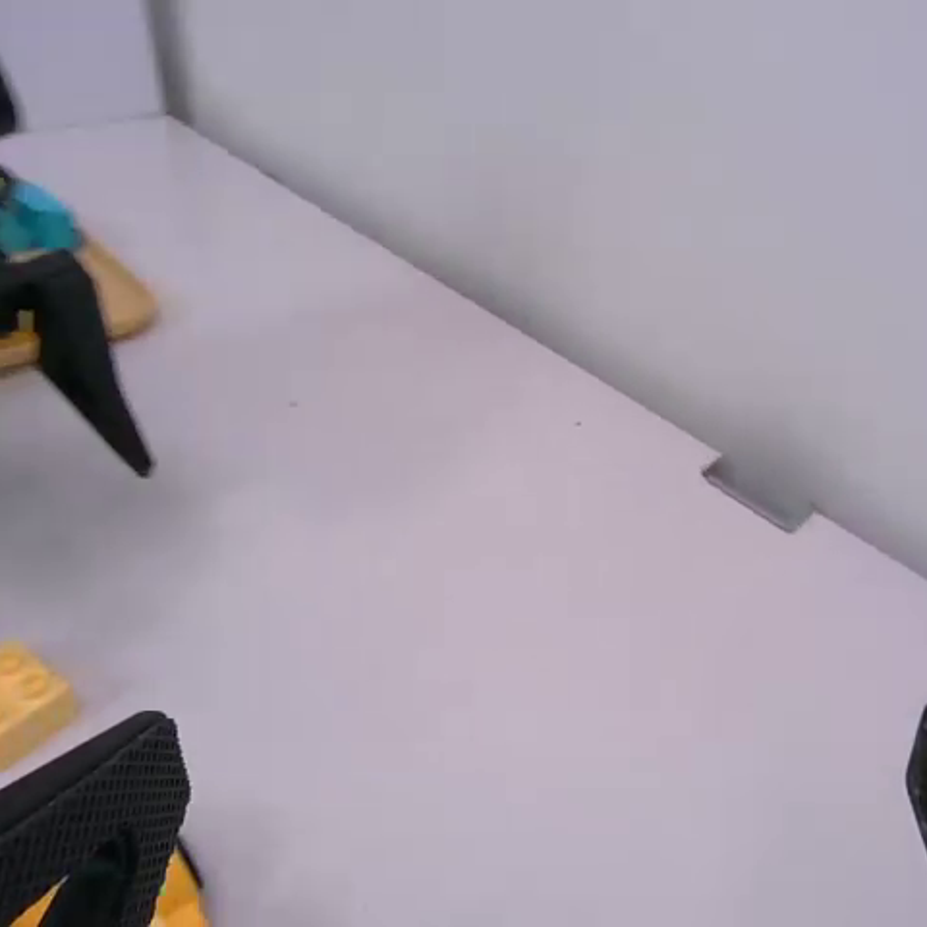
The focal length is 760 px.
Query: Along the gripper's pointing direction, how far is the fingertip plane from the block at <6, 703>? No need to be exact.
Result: Close to 0.14 m.
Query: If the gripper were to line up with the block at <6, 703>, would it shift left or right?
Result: Hmm, left.
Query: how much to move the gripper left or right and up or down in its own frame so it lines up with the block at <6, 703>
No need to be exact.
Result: You'd move 0.19 m to the left and 0.12 m down.
